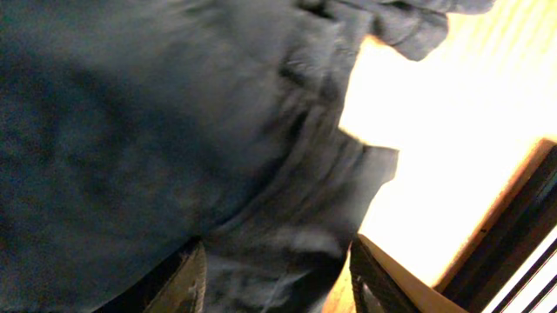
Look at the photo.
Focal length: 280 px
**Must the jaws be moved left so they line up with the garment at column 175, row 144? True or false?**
true

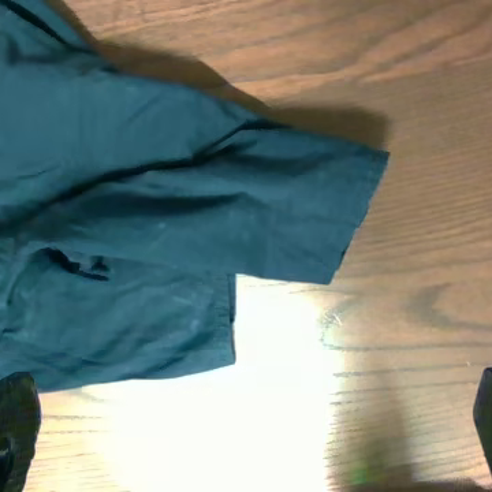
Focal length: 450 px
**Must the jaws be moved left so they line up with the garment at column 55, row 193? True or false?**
true

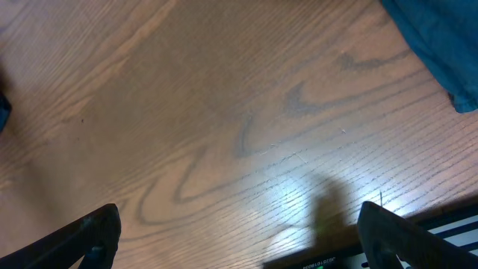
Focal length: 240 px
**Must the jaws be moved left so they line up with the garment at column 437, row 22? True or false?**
false

